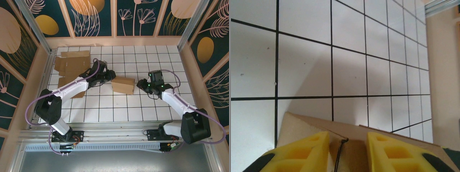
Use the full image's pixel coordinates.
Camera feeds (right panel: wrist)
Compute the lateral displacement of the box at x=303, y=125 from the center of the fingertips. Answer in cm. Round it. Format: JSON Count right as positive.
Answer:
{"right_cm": -4}
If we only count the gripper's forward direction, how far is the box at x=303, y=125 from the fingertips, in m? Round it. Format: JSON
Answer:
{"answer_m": 0.04}
